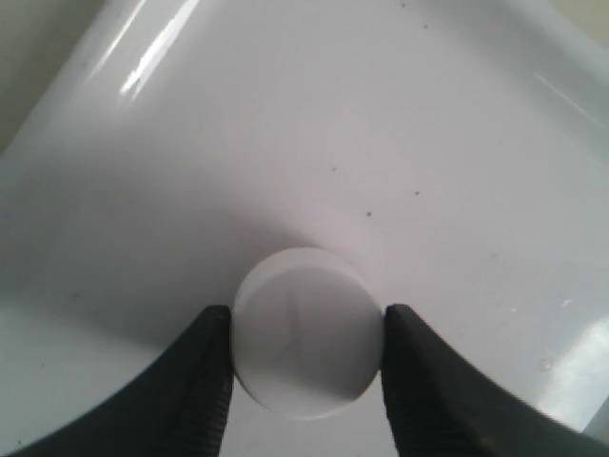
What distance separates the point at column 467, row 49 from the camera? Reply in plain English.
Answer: The point at column 467, row 49 lies at roughly 124 millimetres from the camera.
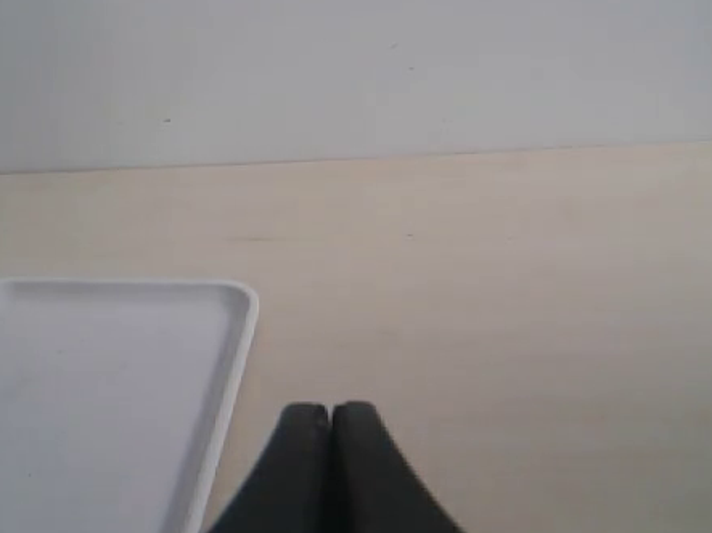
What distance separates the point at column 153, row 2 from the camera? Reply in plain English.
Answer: The point at column 153, row 2 lies at roughly 600 millimetres from the camera.
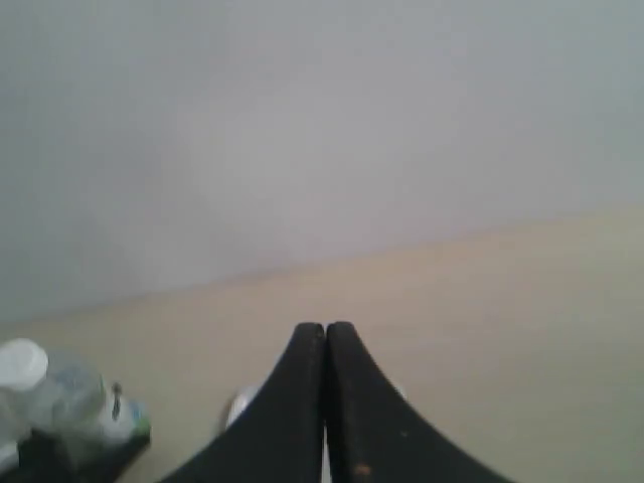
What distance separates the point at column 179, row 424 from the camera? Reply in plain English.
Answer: The point at column 179, row 424 lies at roughly 561 millimetres from the camera.
